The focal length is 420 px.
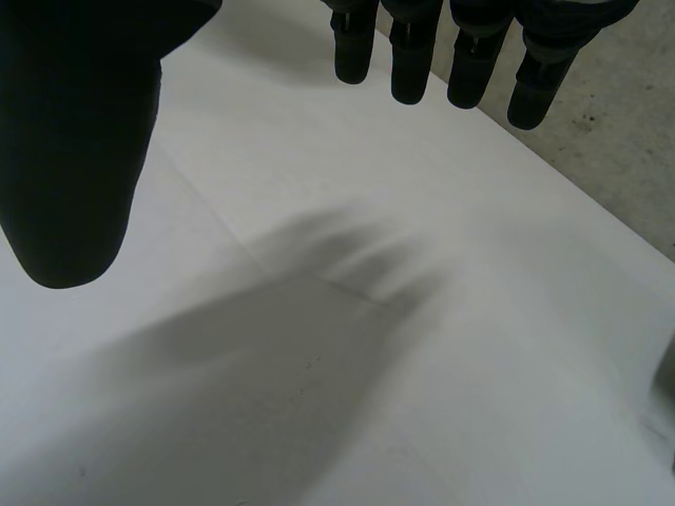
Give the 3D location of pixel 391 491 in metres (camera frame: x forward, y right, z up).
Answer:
(0.157, 0.022, -0.092)

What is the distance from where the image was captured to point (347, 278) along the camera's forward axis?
0.225m

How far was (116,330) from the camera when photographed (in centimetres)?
15.4

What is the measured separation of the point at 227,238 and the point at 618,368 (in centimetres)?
28.0

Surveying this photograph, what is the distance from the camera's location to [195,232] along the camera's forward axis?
0.656 feet

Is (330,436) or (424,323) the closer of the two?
(330,436)

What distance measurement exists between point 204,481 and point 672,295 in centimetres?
50.8

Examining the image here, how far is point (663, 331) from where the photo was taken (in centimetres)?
36.4

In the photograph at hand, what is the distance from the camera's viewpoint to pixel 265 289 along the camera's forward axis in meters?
0.195

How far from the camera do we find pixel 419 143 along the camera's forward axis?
0.408 metres

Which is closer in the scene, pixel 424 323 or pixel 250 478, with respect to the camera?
pixel 250 478

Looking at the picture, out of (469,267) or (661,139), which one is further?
(661,139)

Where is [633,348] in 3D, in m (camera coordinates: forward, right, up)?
(0.317, 0.231, -0.076)

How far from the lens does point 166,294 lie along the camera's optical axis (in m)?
0.172

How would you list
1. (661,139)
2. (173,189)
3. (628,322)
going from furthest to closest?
(661,139), (628,322), (173,189)

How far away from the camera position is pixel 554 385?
24.3 centimetres

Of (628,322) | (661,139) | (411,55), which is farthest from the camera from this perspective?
(661,139)

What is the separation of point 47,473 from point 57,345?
1.63 inches

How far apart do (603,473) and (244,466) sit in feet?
0.623

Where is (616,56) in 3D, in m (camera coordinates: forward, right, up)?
(0.519, 0.357, 0.244)

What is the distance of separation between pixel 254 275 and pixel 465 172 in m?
0.287

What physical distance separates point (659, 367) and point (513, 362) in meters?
0.166

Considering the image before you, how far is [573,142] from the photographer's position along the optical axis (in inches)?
22.62
